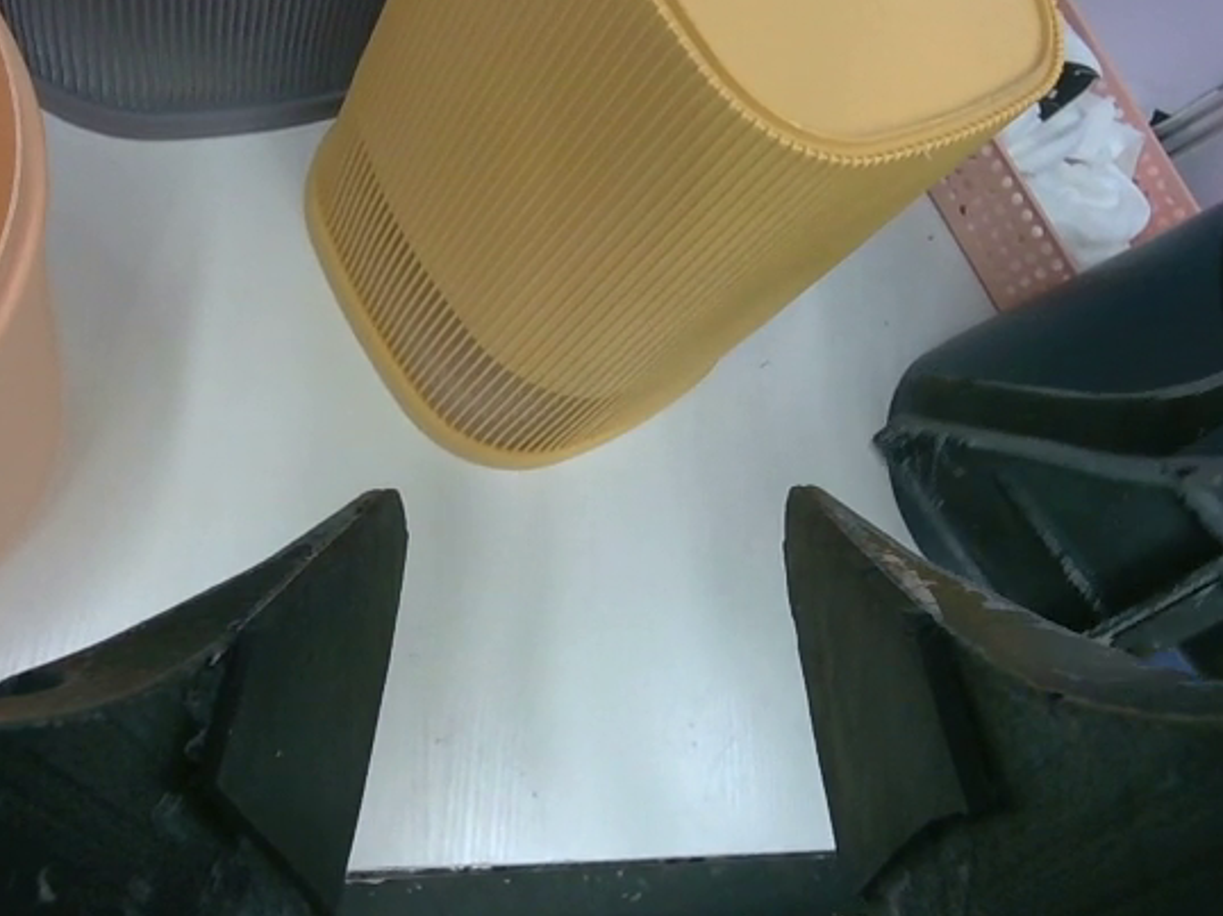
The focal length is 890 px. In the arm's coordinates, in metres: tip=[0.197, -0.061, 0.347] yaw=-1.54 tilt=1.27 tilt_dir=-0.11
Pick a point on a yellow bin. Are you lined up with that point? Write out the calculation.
Yellow bin: pixel (660, 76)
Spot straight below the gripper: (314, 651)
Gap right in the picture ~ 0.051 m
Gap up in the picture ~ 0.155 m
Picture right, in the arm's axes = (cos(yaw), sin(yaw)) = (cos(-1.54), sin(-1.54)) = (0.031, -1.000)
Picture up, in the arm's axes = (-sin(yaw), cos(yaw)) = (1.000, 0.031)
Move = gap right * picture right + gap up * picture up = 0.051 * (0.031, -1.000) + 0.155 * (1.000, 0.031) = (0.157, -0.046) m
Goal = tip + move = (0.197, -0.061) + (0.157, -0.046) = (0.354, -0.107) m
Distance to move = sqrt(0.157**2 + (-0.046)**2) = 0.164 m
Lined up (within 0.02 m)? 0.164 >= 0.02, so no
